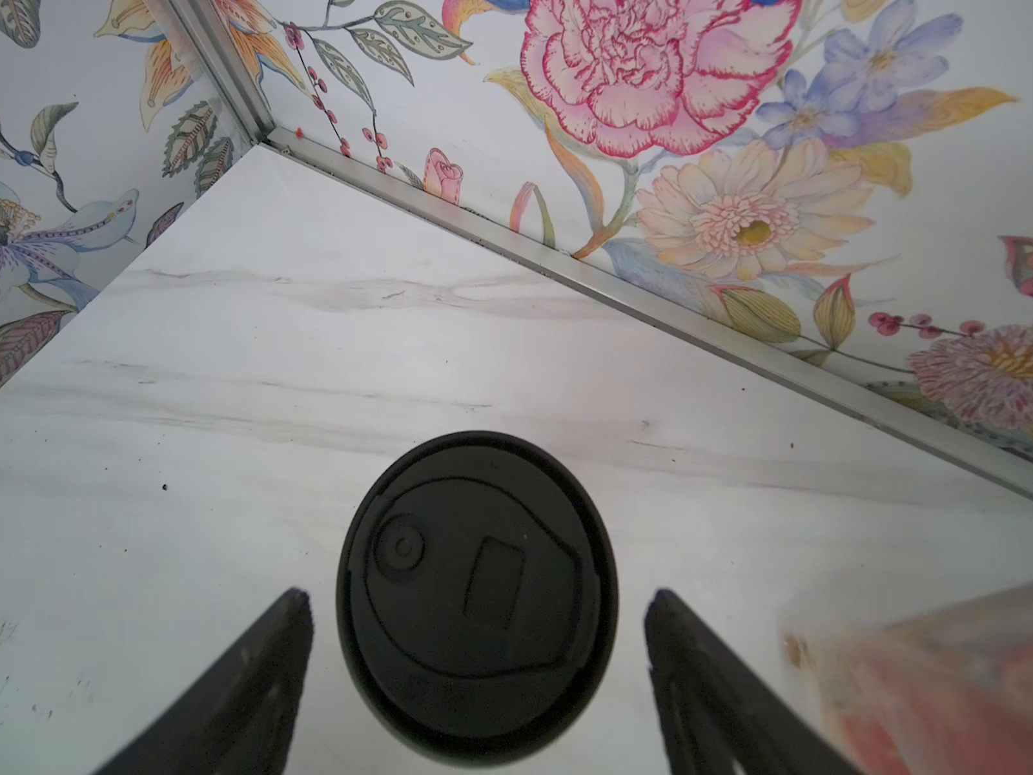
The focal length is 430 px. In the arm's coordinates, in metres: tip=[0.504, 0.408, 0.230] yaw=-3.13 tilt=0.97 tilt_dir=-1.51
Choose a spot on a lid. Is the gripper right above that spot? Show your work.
Lid: pixel (476, 597)
Spot straight below the gripper: (486, 621)
Error right in the picture ≈ -0.003 m
Error up in the picture ≈ 0.005 m
Picture right, in the arm's axes = (cos(yaw), sin(yaw)) = (cos(-3.13), sin(-3.13)) = (-1.000, -0.012)
Picture up, in the arm's axes = (-sin(yaw), cos(yaw)) = (0.012, -1.000)
Move = error right * picture right + error up * picture up = -0.003 * (-1.000, -0.012) + 0.005 * (0.012, -1.000) = (0.003, -0.005) m
Goal = tip + move = (0.504, 0.408) + (0.003, -0.005) = (0.507, 0.403) m
Distance to move = sqrt(0.003^2 + (-0.005)^2) = 0.006 m
Lined up (within 0.02 m)? 0.006 < 0.02, so yes
